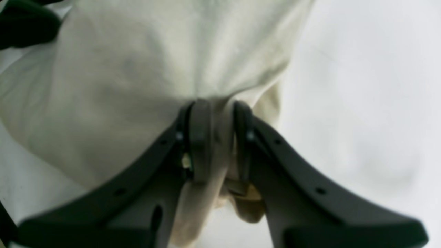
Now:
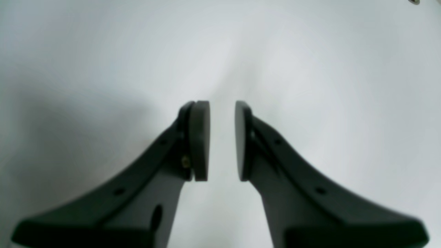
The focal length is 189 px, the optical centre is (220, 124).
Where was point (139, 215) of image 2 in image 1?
on the gripper
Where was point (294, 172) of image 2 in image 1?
on the gripper
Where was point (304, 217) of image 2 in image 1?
on the gripper
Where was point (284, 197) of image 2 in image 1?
on the gripper
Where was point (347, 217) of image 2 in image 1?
on the gripper
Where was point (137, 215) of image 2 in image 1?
on the gripper
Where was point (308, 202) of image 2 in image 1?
on the gripper
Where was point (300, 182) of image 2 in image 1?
on the gripper
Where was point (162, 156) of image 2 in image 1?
on the gripper
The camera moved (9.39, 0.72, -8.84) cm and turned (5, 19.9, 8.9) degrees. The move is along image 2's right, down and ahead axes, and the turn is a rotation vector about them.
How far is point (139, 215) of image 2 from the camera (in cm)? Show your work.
Same point in image 1: it moves with the camera, so can't triangulate
Estimated depth ~ 5.7 cm
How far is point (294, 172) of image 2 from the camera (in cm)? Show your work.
Same point in image 1: it moves with the camera, so can't triangulate
Estimated depth ~ 6.3 cm
